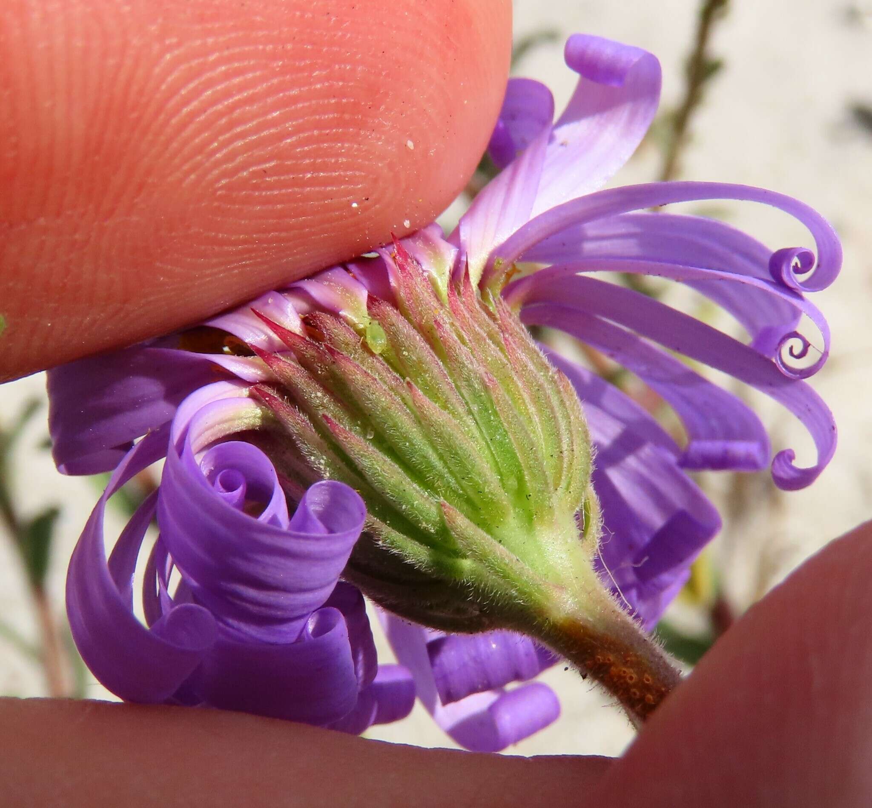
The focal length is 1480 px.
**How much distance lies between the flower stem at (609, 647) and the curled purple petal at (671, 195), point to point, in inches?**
My estimate is 0.8 inches.

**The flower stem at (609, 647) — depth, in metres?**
0.059 metres.

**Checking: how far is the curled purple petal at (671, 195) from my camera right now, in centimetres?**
Approximately 6.4 centimetres.

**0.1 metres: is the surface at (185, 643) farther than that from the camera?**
nope

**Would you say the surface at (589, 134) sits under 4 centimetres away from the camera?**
nope

